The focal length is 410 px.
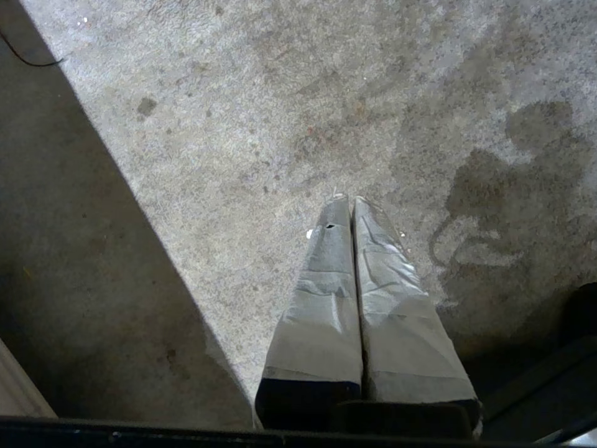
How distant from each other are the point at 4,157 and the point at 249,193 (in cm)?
31.2

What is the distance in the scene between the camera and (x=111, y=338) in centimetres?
56.5

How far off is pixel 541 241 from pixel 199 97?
17.75 inches

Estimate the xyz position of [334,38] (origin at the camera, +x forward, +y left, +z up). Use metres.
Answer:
(0.454, -0.041, 0.208)

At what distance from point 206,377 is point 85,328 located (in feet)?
0.59

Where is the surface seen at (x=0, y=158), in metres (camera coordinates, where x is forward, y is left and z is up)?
(0.518, 0.375, 0.082)

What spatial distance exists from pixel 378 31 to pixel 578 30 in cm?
21.8

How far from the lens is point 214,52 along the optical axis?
0.47m

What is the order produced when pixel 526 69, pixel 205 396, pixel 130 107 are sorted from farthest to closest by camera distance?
pixel 205 396, pixel 130 107, pixel 526 69

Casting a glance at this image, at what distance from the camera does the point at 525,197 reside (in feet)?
1.56

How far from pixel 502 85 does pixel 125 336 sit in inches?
22.69

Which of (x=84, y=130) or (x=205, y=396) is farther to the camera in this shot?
(x=205, y=396)

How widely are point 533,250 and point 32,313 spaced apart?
671mm

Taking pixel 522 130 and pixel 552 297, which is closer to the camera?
pixel 522 130

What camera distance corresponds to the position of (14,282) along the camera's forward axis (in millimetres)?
556

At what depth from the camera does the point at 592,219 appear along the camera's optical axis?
47.7 centimetres

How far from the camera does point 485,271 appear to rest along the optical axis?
1.647 feet

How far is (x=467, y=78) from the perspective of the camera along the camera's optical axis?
0.45m

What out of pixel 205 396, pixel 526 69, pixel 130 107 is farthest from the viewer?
pixel 205 396

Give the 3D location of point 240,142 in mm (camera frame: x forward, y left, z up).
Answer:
(489, 69, 98)

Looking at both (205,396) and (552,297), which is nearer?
(552,297)

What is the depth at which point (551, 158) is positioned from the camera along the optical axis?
46.5 cm

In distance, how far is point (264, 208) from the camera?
505mm
